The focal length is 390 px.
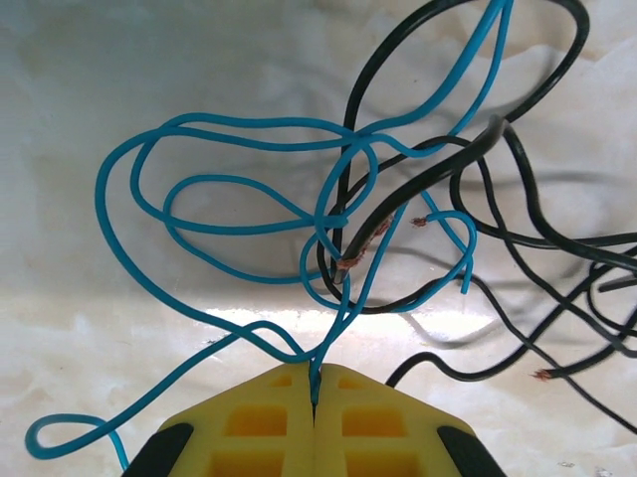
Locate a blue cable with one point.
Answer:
(199,190)

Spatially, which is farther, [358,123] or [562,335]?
[562,335]

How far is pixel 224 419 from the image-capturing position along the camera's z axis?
0.067m

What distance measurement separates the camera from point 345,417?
71mm

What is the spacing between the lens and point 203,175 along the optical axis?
109 mm

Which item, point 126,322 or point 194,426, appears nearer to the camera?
point 194,426

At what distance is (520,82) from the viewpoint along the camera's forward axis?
106 mm

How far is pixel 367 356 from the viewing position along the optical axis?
129 millimetres

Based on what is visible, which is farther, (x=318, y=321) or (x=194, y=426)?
(x=318, y=321)

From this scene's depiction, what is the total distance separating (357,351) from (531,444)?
0.258 feet

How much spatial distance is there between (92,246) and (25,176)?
0.026m

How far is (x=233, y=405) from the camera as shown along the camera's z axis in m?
0.071

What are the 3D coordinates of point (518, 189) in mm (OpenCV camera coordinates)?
(61, -16, 115)

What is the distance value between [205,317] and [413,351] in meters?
0.068

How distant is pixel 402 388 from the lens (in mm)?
133

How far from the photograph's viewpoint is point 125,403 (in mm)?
129

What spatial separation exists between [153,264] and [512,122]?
0.365ft

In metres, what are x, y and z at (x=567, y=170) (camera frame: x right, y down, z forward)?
(0.075, -0.021, 0.114)
